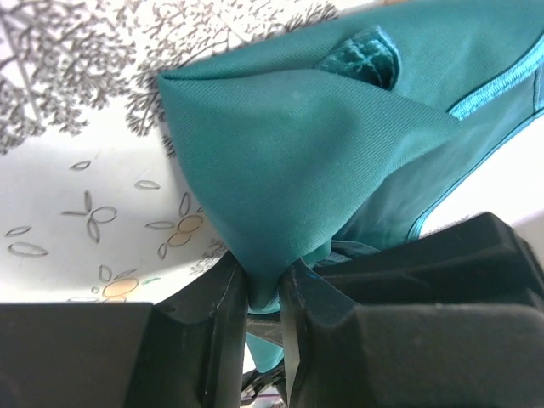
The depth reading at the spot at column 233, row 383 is 8.1 centimetres.
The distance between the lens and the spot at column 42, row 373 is 3.0 centimetres.
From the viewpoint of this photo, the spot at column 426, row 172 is 19.7 centimetres away.
